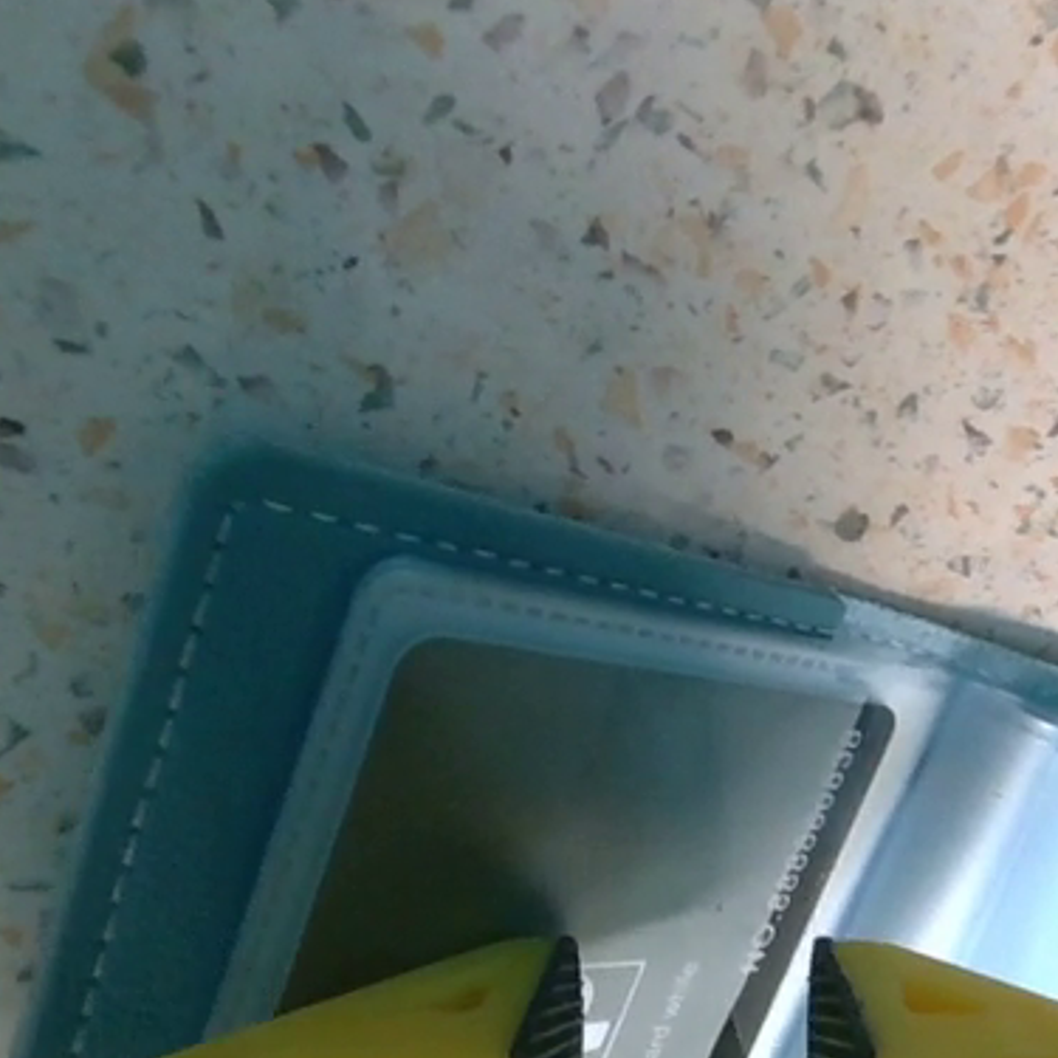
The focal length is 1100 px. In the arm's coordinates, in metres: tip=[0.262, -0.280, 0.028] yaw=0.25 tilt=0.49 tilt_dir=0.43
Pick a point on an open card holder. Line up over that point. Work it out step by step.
Open card holder: at (244, 664)
Going straight down, the gripper lands at: (656, 941)
Error right in the picture ≈ -0.030 m
Error up in the picture ≈ 0.032 m
Picture right, in the arm's axes = (cos(yaw), sin(yaw)) = (cos(0.25), sin(0.25)) = (0.969, 0.247)
Picture up, in the arm's axes = (-sin(yaw), cos(yaw)) = (-0.247, 0.969)
Move = error right · picture right + error up · picture up = -0.030 · (0.969, 0.247) + 0.032 · (-0.247, 0.969) = (-0.037, 0.024) m
New position = tip + move = (0.262, -0.280) + (-0.037, 0.024) = (0.225, -0.256) m
Distance to move = √((-0.037)² + 0.024²) = 0.044 m
Lined up before moving (within 0.02 m)? 0.044 ≥ 0.02, so no
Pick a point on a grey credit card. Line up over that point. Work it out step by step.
Grey credit card: at (599, 791)
Going straight down, the gripper lands at: (656, 941)
Error right in the picture ≈ -0.005 m
Error up in the picture ≈ 0.018 m
Picture right, in the arm's axes = (cos(yaw), sin(yaw)) = (cos(0.25), sin(0.25)) = (0.969, 0.247)
Picture up, in the arm's axes = (-sin(yaw), cos(yaw)) = (-0.247, 0.969)
Move = error right · picture right + error up · picture up = -0.005 · (0.969, 0.247) + 0.018 · (-0.247, 0.969) = (-0.009, 0.016) m
New position = tip + move = (0.262, -0.280) + (-0.009, 0.016) = (0.253, -0.264) m
Distance to move = √((-0.009)² + 0.016²) = 0.018 m
Lined up before moving (within 0.02 m)? 0.018 < 0.02, so yes
